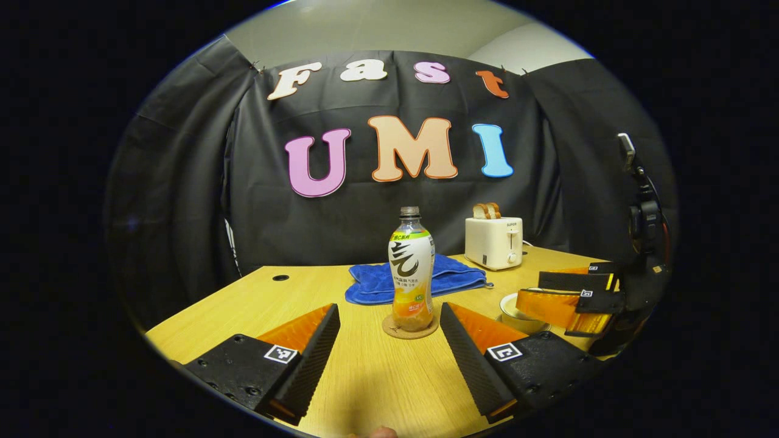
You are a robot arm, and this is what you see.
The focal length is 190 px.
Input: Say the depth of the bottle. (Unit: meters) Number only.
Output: 0.230
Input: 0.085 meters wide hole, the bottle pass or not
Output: yes
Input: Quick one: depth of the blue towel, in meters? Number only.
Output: 0.418
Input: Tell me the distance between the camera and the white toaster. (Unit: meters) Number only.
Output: 0.499
